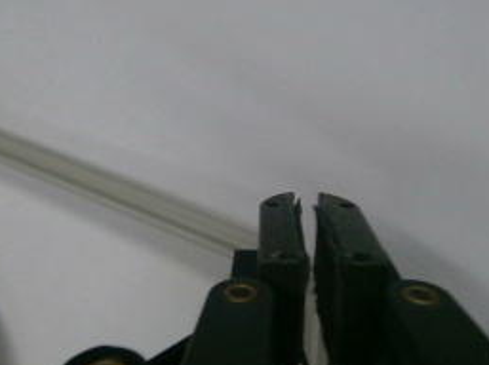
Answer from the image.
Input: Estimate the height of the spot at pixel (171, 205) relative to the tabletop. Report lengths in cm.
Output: Its height is 0.0 centimeters.
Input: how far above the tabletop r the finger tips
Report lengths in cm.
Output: The drop is 4.4 centimeters.
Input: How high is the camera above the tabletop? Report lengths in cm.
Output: It's 15.0 centimeters up.
